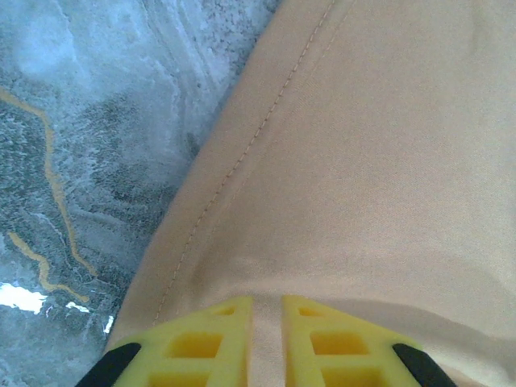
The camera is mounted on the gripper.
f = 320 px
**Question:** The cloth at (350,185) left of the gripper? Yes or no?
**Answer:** No

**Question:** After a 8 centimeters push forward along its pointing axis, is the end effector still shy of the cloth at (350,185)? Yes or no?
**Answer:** No

